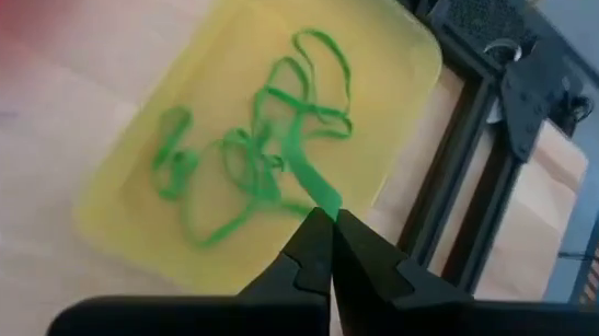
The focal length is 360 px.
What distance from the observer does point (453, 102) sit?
30.4cm

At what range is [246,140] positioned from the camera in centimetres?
23.9

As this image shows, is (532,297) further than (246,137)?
Yes

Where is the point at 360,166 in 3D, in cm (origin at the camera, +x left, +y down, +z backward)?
(-4.7, -0.1, -27.1)

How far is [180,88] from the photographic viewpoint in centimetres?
22.3

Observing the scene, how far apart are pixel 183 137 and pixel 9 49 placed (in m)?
0.101

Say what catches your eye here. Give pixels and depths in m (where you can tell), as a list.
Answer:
- thin green rubber band [319,194]
- yellow rounded-corner plastic basket [409,55]: 0.286 m

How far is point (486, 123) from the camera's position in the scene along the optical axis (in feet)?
0.990

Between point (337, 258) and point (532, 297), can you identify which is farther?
point (532, 297)

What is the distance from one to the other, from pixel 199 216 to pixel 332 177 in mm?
97

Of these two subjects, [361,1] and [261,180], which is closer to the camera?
[261,180]

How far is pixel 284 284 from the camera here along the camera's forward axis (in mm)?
62

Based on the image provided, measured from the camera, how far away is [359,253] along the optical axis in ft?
0.251

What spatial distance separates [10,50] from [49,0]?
0.035 metres

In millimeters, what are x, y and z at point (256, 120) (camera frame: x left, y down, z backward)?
(29, -32, -241)

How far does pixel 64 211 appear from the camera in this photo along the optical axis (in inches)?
7.92

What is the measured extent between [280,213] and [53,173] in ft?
0.452

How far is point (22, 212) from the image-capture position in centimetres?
19.4
